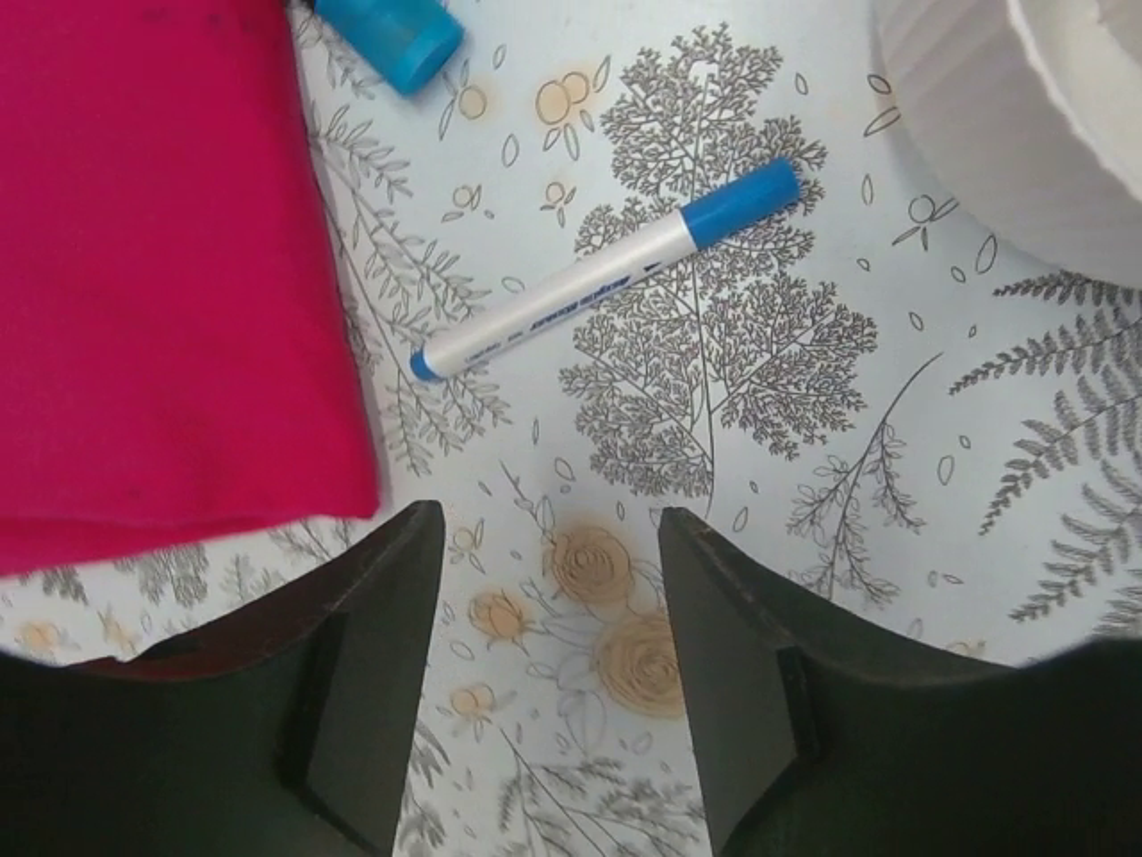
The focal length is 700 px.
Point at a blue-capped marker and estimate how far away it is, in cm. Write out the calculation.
Location: (762, 191)
Opposite edges: (413, 372), (795, 175)
Span in pixels = √((795 - 413)² + (372 - 175)²) = 430 px
Physical span ≈ 12.1 cm
Depth = focal length × physical span / span in pixels = 700 × 12.1 / 430 = 19.7 cm
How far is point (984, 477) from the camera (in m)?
0.197
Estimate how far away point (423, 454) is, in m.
0.233
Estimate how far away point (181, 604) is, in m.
0.272
